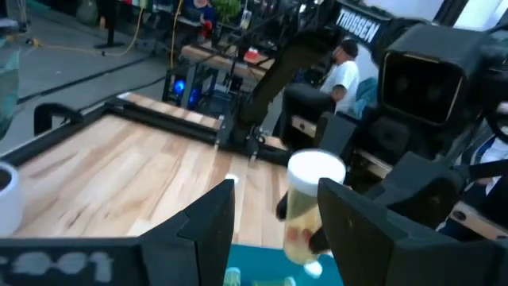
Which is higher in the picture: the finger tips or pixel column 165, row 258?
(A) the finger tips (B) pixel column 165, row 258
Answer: (A) the finger tips
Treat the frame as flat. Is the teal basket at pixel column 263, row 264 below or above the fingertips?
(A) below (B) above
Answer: (A) below
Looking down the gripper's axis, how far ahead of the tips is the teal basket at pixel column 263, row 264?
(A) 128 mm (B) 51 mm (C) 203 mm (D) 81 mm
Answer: (C) 203 mm
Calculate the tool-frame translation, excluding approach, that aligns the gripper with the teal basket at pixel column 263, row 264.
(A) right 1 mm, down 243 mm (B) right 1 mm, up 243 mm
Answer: (A) right 1 mm, down 243 mm
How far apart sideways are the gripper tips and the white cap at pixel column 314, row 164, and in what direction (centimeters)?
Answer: right 2.0 cm
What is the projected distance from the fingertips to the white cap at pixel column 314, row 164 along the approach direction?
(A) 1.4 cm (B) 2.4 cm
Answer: (B) 2.4 cm
